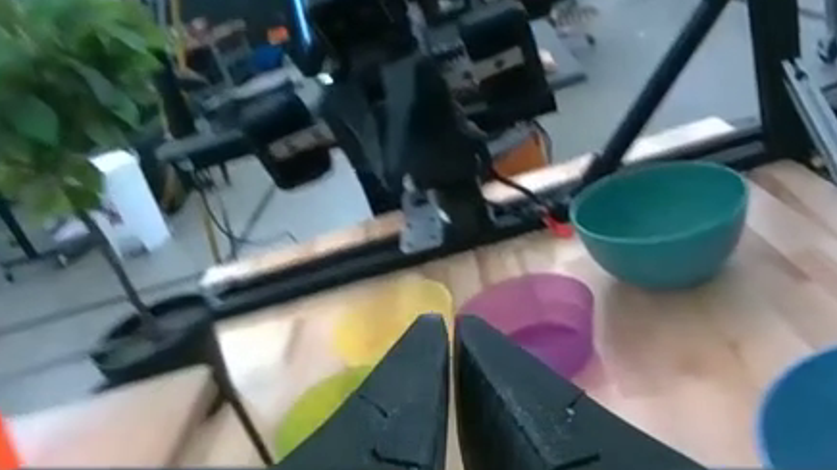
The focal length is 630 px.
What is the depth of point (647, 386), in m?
0.461
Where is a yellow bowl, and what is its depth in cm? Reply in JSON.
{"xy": [383, 313], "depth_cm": 67.8}
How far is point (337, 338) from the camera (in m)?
0.666
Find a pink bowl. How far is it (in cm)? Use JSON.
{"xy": [537, 305], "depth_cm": 56.9}
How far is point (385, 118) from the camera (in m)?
0.378
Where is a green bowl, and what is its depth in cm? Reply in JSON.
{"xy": [659, 216], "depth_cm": 60.8}
